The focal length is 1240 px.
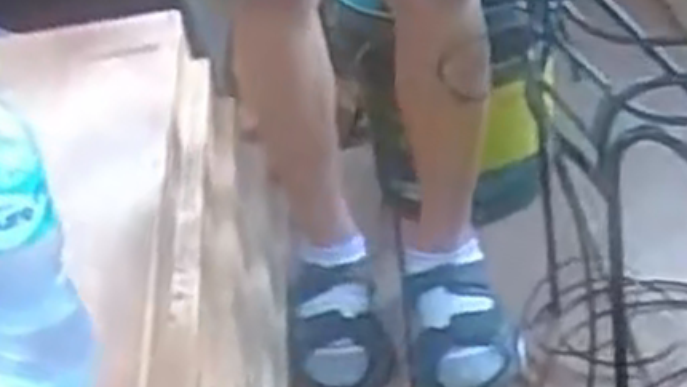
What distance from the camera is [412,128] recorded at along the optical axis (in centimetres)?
150.7

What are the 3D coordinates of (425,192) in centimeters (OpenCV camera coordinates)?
(10.8, -0.1, 164.8)

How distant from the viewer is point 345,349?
4.918 ft

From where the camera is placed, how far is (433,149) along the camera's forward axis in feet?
4.945

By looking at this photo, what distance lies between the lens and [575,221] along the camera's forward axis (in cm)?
147.2

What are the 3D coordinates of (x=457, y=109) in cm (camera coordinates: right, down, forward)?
(12.5, -9.2, 137.2)

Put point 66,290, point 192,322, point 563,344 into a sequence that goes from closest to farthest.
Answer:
point 66,290, point 192,322, point 563,344

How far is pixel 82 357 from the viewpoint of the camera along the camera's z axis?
966 millimetres

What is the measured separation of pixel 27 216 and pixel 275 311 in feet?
2.103

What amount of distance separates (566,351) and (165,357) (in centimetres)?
58.1

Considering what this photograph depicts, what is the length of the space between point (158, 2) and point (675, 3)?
1.219 meters

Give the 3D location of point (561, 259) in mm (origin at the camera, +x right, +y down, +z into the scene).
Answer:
(266, 81, 1509)

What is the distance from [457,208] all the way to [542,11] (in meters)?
0.382

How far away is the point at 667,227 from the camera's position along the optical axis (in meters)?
1.716

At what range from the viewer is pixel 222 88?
5.700ft

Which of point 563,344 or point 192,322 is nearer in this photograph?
point 192,322

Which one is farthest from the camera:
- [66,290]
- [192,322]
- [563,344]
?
[563,344]

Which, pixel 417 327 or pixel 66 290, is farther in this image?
pixel 417 327

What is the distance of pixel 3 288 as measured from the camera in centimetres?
96.6

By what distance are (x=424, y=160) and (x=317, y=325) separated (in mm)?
245

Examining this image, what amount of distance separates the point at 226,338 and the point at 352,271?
27.8cm

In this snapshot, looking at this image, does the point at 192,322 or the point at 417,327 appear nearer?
the point at 192,322

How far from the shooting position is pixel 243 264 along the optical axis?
143.7 cm
